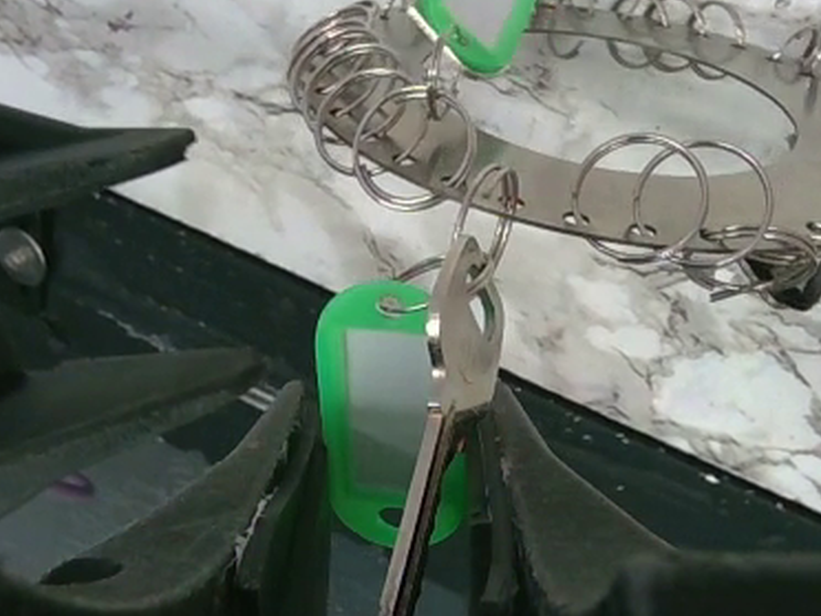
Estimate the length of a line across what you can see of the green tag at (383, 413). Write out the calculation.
Physical size ≈ 1.5 cm
Opposite edges: (321, 413), (424, 413)
Apparent size = 424 - 321 = 103 px
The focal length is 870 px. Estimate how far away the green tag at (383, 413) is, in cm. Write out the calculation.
Depth = focal length × physical size / apparent size = 870 × 1.5 / 103 = 12.7 cm
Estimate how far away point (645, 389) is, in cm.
32.2
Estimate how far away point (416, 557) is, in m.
0.12
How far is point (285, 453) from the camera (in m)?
0.11
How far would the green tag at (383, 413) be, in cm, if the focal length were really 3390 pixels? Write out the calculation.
Depth = focal length × physical size / apparent size = 3390 × 1.5 / 103 = 49.4 cm
